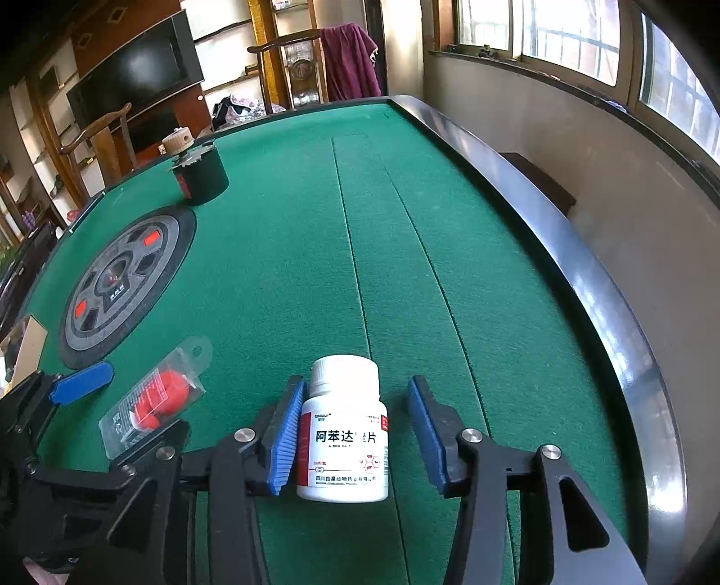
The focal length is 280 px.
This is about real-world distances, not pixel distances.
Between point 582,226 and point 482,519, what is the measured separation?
1.059 m

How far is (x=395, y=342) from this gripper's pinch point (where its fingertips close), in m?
0.032

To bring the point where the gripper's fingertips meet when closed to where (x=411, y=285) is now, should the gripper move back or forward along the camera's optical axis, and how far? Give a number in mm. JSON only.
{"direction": "forward", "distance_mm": 35}

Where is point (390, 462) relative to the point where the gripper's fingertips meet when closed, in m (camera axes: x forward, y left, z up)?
(-0.020, -0.014, -0.030)

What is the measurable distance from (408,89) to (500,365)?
1865 mm

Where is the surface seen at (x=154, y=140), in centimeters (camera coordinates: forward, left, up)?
(149.3, 165.2, 140.5)

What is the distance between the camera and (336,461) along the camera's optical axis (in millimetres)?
82

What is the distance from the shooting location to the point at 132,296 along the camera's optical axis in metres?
0.190

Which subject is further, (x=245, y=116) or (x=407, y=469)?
(x=245, y=116)

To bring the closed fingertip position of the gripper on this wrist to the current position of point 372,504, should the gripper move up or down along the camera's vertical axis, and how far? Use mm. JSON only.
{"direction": "down", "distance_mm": 47}

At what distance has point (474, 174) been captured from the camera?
0.233m

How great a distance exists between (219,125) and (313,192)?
6.144 feet

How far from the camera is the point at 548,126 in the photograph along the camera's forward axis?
0.663m

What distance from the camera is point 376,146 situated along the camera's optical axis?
298 mm

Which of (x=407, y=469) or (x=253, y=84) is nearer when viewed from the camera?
(x=407, y=469)

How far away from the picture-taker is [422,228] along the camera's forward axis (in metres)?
0.195

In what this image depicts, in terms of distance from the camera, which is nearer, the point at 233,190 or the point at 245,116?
the point at 233,190

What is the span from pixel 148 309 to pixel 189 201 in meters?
0.168

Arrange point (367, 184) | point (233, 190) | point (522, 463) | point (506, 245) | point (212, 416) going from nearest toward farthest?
point (522, 463), point (212, 416), point (506, 245), point (367, 184), point (233, 190)

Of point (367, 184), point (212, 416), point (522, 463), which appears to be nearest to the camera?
point (522, 463)

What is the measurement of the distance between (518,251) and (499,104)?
1263mm

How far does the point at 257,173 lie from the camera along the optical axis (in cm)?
28.7

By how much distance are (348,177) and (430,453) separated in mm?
249

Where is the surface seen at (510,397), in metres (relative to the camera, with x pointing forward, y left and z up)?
(0.118, -0.078, -0.043)

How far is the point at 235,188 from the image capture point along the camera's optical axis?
0.273 metres

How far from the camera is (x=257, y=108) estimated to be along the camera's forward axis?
1.327 metres

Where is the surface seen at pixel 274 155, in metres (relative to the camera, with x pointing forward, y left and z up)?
(0.319, 0.109, 0.211)
